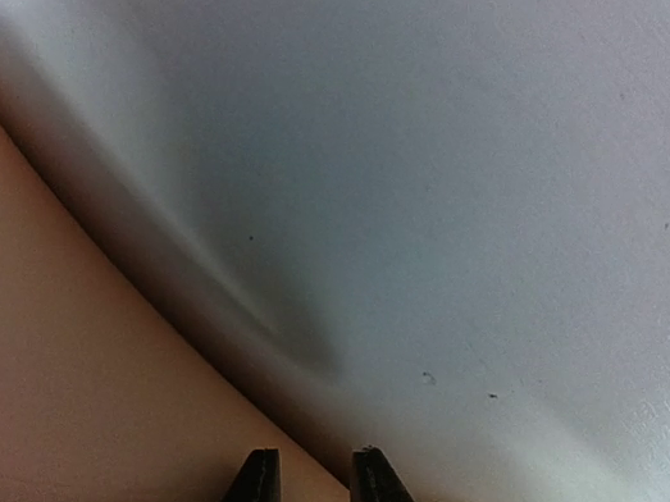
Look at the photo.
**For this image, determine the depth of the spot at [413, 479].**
13.2 centimeters

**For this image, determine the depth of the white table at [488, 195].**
4.7 centimeters

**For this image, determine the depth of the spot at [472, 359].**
6.9 centimeters

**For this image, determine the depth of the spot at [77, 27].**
6.2 centimeters

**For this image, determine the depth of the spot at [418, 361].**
7.8 centimeters

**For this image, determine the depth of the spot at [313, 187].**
6.2 centimeters

